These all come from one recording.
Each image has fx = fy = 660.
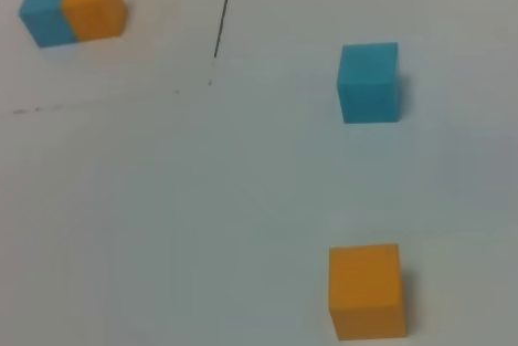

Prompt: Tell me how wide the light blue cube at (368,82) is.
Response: 43 millimeters

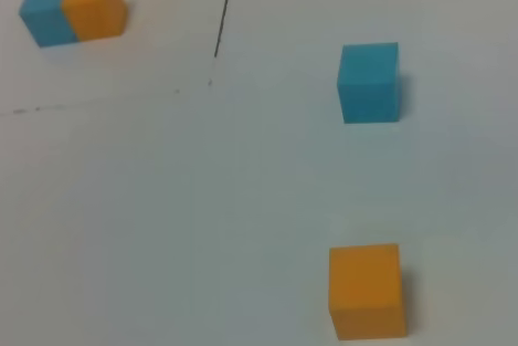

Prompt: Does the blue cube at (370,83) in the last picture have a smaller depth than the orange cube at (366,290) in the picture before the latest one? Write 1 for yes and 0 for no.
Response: 0

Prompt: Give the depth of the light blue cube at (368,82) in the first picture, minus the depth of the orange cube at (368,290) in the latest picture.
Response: 94 millimeters

